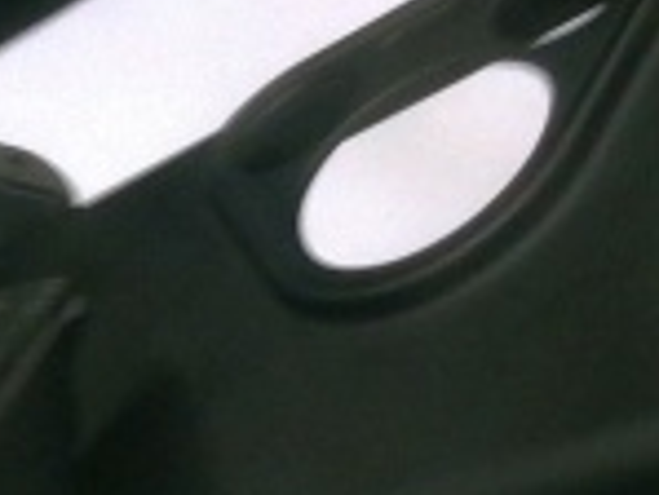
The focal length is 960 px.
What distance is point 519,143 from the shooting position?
34.9 cm

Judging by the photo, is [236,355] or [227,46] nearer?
[236,355]

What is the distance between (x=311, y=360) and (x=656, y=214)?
0.037 meters

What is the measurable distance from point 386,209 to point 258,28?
0.151 meters

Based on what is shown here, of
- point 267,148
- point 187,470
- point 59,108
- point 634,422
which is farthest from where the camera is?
point 59,108

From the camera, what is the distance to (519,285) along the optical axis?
3.40 inches

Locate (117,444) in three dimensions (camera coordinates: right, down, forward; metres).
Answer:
(-0.021, 0.019, 0.091)

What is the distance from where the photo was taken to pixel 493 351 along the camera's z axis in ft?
0.277

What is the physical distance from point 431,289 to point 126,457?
0.109 feet

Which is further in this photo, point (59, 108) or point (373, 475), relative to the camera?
point (59, 108)

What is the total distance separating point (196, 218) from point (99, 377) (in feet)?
0.082

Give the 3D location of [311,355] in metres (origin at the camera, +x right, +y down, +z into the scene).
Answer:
(-0.002, 0.011, 0.100)

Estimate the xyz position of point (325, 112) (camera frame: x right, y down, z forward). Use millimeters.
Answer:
(-1, -17, 127)

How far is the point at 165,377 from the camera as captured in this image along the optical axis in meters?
0.101

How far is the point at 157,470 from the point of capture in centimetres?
9.9

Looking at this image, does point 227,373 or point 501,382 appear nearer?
point 501,382

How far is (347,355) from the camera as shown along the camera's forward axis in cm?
9.6

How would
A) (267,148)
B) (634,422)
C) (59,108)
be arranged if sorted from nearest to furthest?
1. (634,422)
2. (267,148)
3. (59,108)

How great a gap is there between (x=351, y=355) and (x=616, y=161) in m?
0.031

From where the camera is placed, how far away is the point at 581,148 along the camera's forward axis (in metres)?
0.089

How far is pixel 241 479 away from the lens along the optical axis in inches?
3.83

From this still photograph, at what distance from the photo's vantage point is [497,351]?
8.4cm
